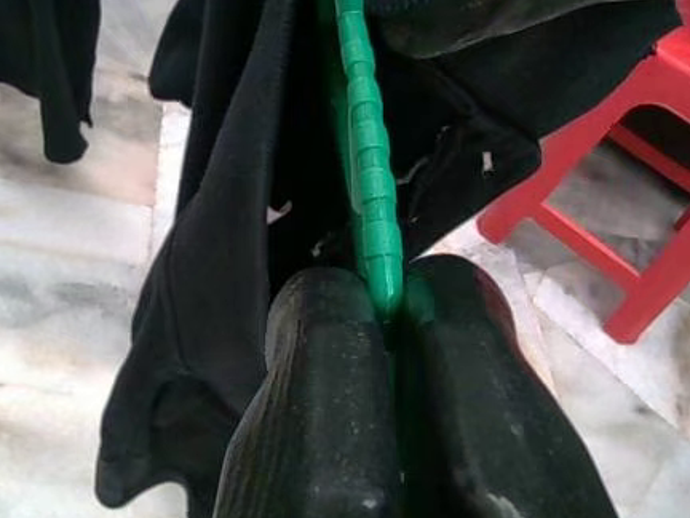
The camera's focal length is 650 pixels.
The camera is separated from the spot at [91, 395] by 863 millimeters.
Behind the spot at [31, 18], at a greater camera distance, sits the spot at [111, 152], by 295 millimeters.
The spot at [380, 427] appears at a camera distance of 62 millimeters.
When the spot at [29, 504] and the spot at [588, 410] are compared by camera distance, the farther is the spot at [588, 410].
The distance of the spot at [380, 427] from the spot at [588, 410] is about 1073 millimeters.
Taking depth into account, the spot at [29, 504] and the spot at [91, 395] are 150 millimeters apart.
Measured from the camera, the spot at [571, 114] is 187 millimeters away.
